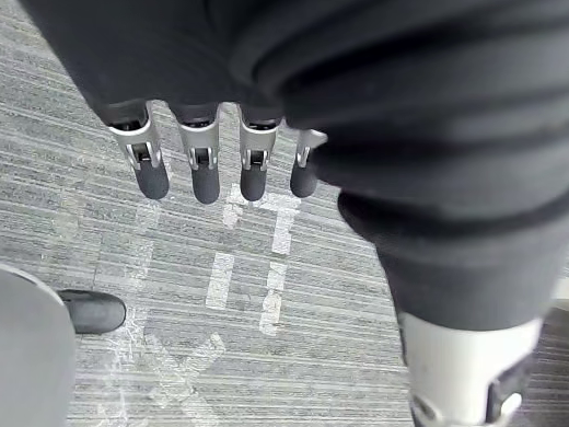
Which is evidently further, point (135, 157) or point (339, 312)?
point (339, 312)

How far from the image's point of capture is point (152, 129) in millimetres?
132

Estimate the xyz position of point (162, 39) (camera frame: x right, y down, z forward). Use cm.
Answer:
(-2.5, -3.5, 6.7)

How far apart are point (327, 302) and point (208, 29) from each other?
68.3 centimetres

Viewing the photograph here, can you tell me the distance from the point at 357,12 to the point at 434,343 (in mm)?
62

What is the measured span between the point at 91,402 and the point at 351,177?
0.650m

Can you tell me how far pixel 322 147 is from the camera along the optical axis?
0.073m

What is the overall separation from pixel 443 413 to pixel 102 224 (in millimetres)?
612

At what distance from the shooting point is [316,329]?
68.2cm

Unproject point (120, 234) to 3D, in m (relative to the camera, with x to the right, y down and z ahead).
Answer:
(-0.291, 0.038, 0.576)

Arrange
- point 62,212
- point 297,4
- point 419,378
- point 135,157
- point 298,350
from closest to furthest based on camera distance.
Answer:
point 297,4
point 419,378
point 135,157
point 62,212
point 298,350

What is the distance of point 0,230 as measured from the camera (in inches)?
20.31

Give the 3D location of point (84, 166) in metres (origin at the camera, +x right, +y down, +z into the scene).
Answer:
(-0.355, -0.083, 0.576)

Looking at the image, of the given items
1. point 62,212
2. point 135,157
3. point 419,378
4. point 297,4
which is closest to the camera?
point 297,4

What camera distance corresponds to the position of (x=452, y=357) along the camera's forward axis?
0.221 feet

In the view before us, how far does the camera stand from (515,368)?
0.226 feet

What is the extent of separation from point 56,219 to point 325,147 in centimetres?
61.9

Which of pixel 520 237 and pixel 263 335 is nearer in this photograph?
pixel 520 237

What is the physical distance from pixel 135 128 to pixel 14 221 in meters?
0.556

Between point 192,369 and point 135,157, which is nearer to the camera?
point 135,157

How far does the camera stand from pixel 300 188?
0.634ft

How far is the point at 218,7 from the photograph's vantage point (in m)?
0.057

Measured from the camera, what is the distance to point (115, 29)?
0.213 feet
